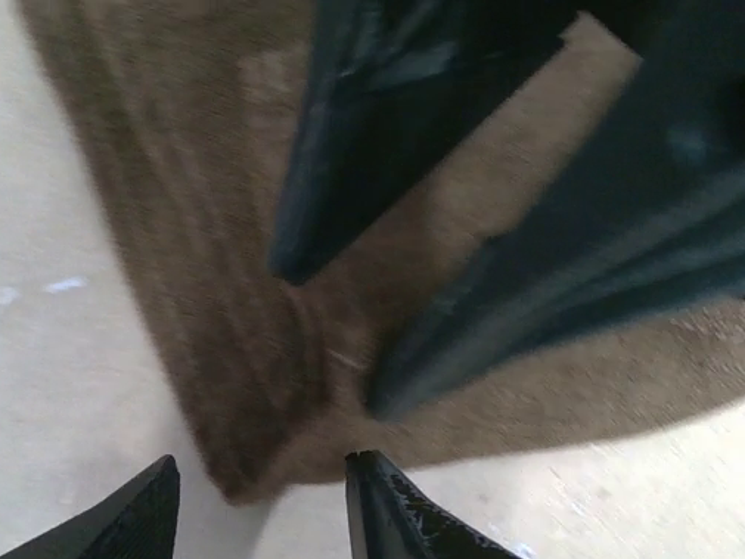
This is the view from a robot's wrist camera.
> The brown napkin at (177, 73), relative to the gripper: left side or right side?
Hmm, left.
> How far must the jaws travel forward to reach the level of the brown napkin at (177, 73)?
The brown napkin at (177, 73) is 0.071 m ahead.
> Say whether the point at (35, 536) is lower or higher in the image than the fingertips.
The point at (35, 536) is lower in the image.
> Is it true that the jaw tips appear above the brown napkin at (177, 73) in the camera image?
No.
